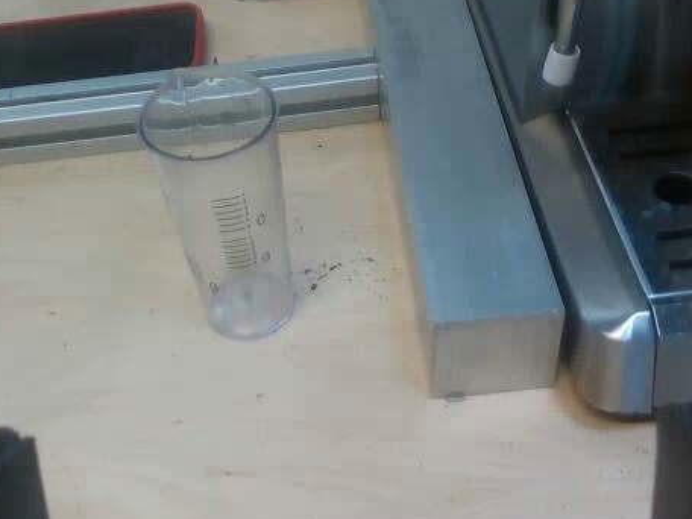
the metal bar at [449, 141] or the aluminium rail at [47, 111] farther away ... the aluminium rail
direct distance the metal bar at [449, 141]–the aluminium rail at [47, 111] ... 219 mm
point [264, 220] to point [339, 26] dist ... 237 mm
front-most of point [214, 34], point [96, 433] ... point [96, 433]
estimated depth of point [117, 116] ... 487 mm
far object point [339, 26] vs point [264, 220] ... point [339, 26]
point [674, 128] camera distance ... 402 mm
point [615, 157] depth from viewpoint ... 393 mm
